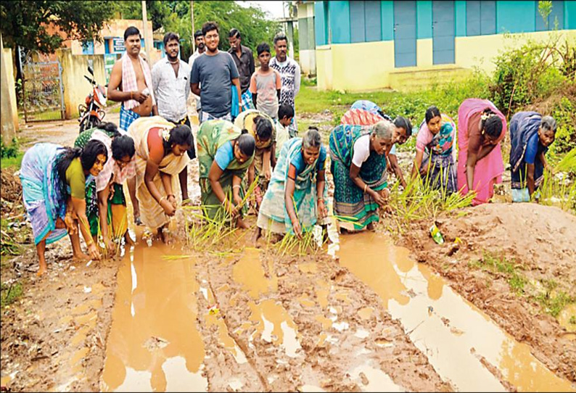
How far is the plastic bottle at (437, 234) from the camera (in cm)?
623.4
